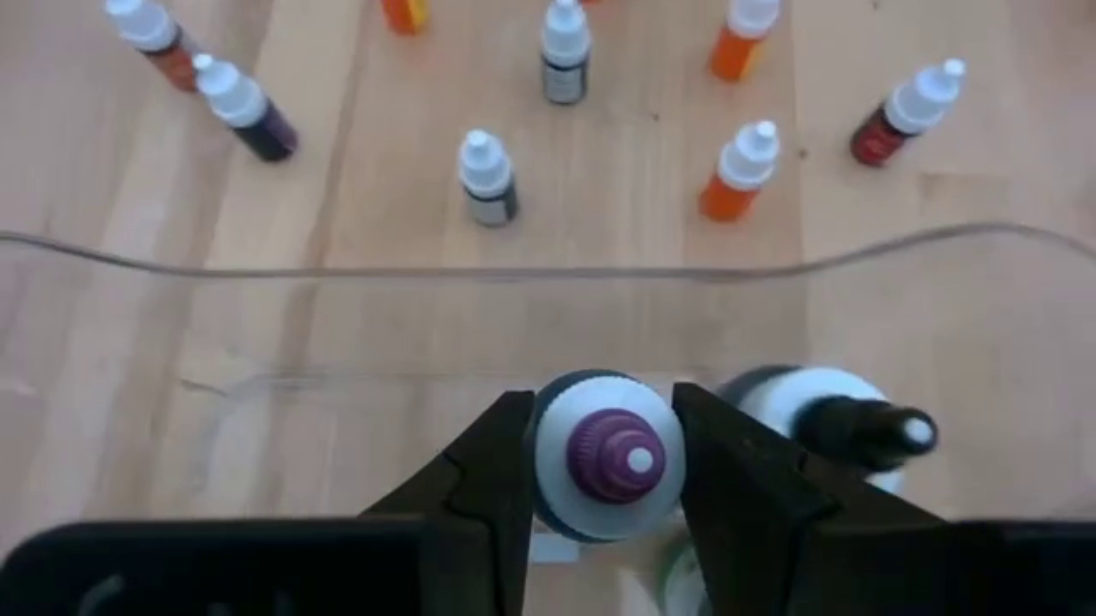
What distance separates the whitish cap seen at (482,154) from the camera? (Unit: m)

0.179 m

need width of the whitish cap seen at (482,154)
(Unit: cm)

1.7 cm

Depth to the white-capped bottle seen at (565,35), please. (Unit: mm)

197 mm

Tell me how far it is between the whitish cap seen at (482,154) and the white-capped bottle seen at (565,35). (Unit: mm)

59 mm

